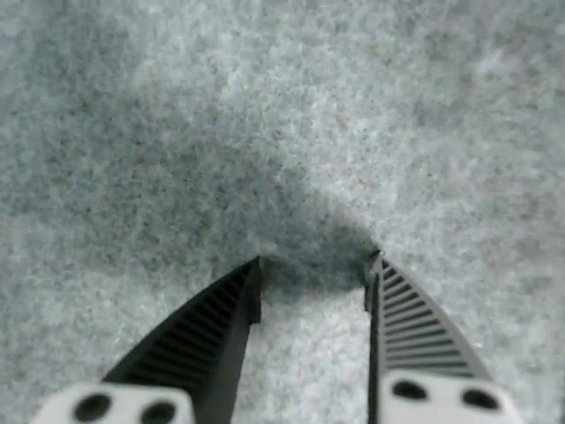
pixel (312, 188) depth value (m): 0.114
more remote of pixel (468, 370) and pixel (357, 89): pixel (357, 89)
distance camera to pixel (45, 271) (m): 0.132
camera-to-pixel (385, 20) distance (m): 0.106
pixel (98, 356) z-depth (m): 0.136
